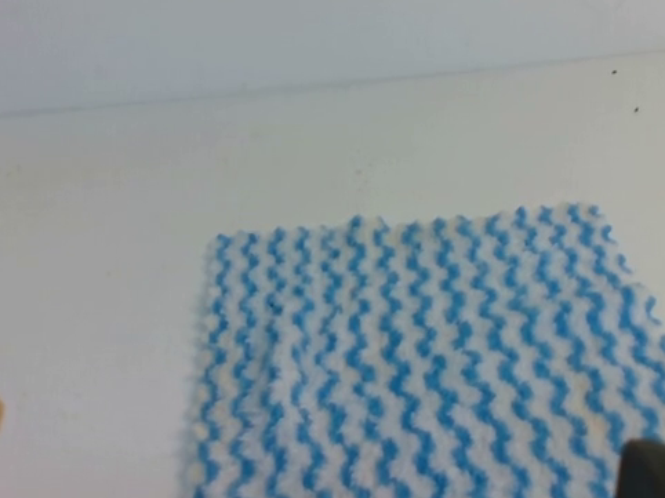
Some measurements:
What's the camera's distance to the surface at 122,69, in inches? 22.6in
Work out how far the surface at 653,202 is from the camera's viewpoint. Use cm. 45.6cm
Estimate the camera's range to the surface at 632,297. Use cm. 39.2cm
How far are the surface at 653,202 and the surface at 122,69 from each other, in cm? 35.2cm
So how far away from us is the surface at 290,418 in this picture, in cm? 34.1cm
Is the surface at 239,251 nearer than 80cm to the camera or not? yes
